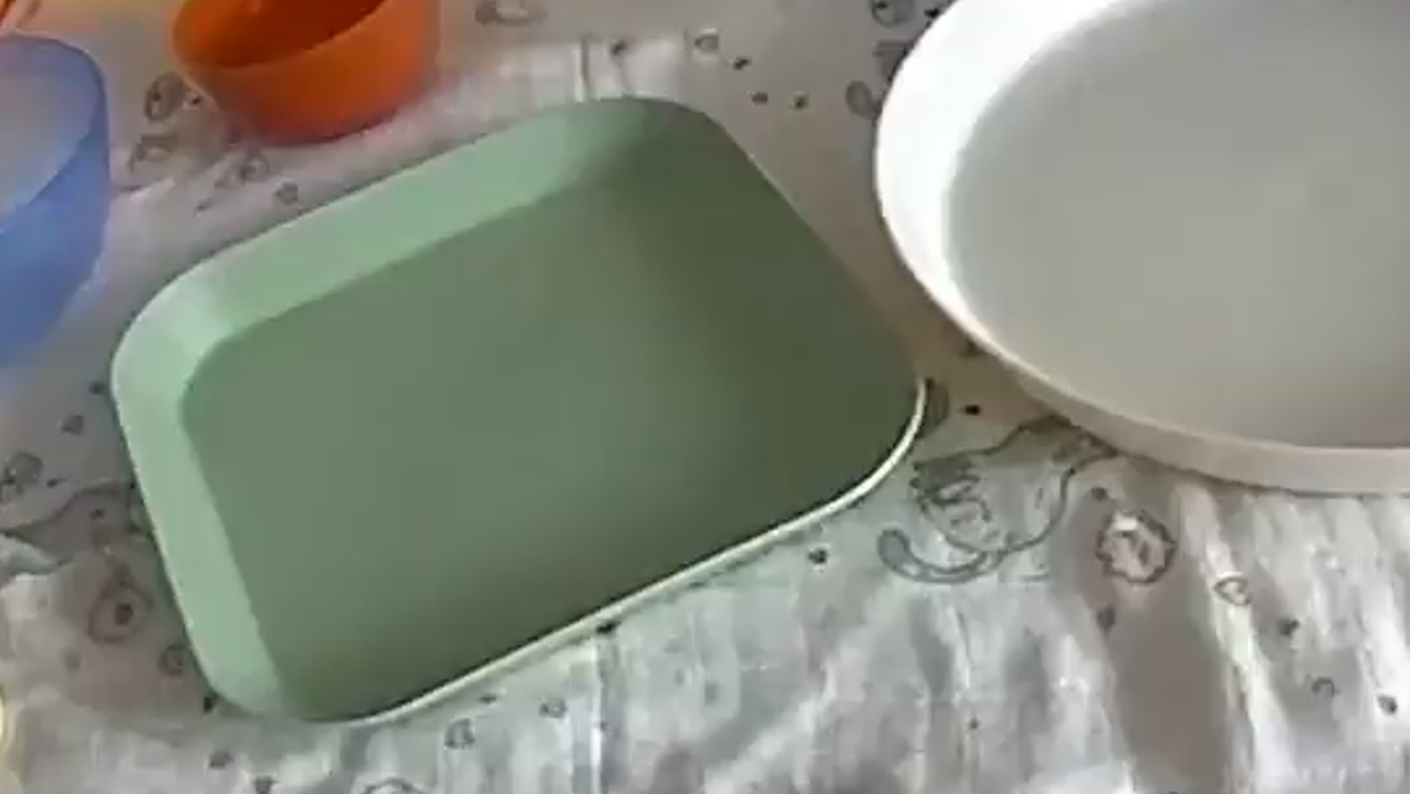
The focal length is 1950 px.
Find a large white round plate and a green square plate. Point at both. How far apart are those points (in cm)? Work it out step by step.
Large white round plate: at (1319, 176), depth ≈ 39.6 cm
Green square plate: at (567, 364), depth ≈ 38.1 cm
Gap across the image ≈ 15.9 cm
Depth gap = 39.6 - 38.1 = 1.5 cm
Distance = √(gap across the image² + depth gap²) = √(15.9² + 1.5²) = 16.0 cm
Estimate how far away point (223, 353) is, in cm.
39.3
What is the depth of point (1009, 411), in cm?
36.2
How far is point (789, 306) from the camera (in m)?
0.382
